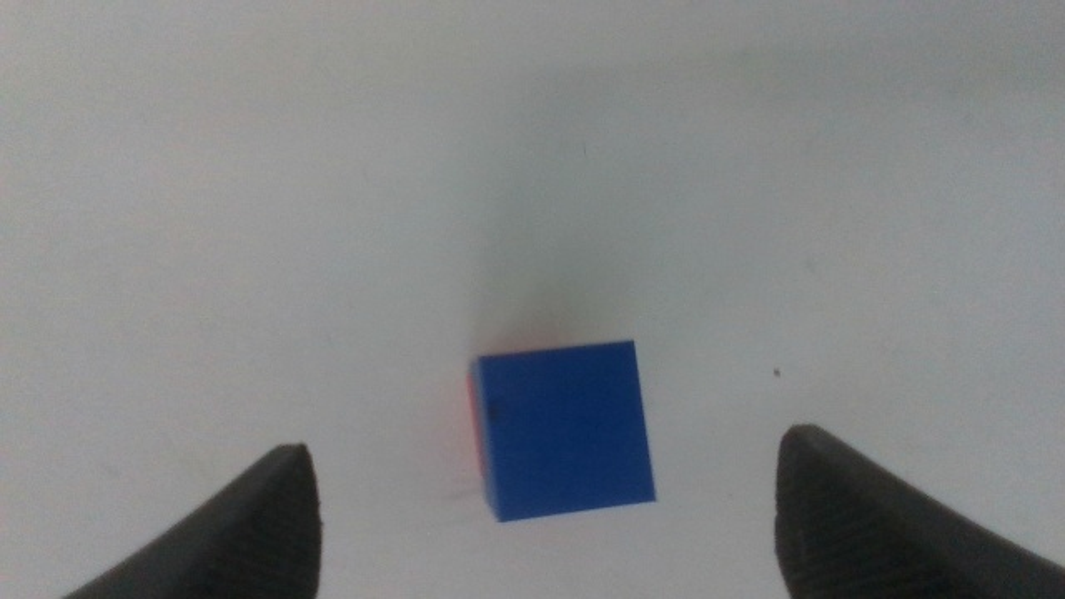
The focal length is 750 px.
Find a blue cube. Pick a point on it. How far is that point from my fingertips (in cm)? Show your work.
Where the fingertips would meet: at (557, 496), depth ≈ 11.9 cm
Blue cube: at (556, 396), depth ≈ 25.9 cm
Forward = object depth − fingertip depth = 25.9 − 11.9 = 14.0 cm
Right of the fingertips ≈ 0.4 cm
Down from the fingertips ≈ 0.2 cm
Total distance = √(forward² + right² + down²) = √(14.0² + 0.4² + 0.2²) = 14.0 cm
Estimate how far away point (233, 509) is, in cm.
9.4
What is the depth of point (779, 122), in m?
0.408
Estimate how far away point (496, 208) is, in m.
0.375
